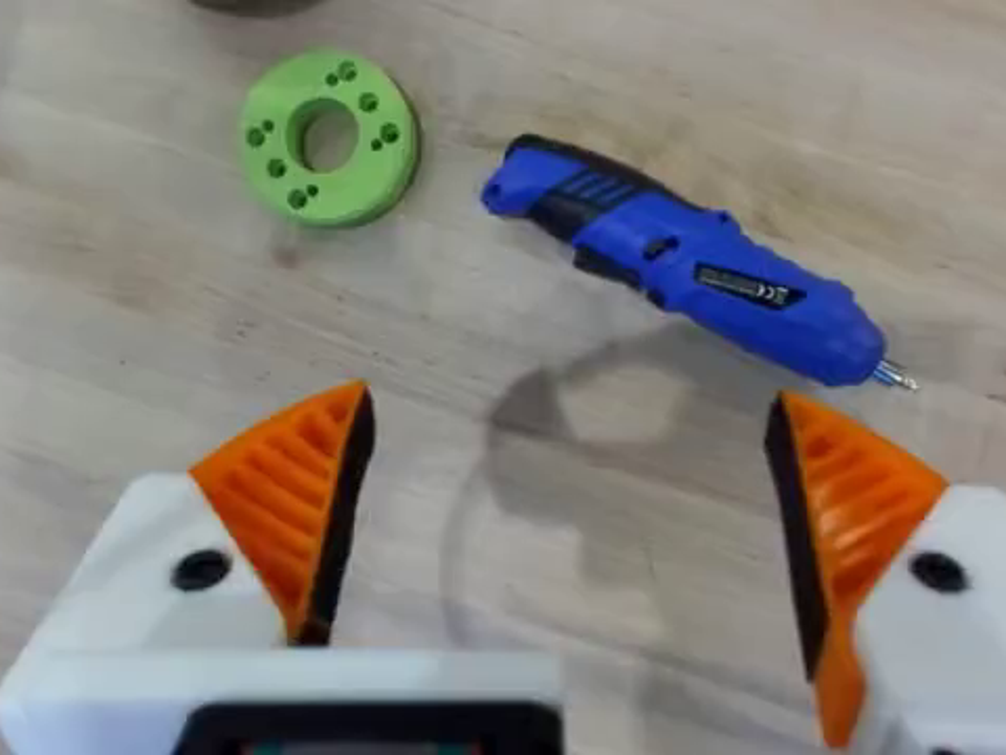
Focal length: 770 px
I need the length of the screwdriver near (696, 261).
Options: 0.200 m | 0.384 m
0.200 m
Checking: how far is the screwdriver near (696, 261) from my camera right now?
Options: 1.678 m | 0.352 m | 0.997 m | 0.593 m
0.352 m
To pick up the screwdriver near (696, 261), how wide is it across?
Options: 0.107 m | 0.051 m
0.051 m
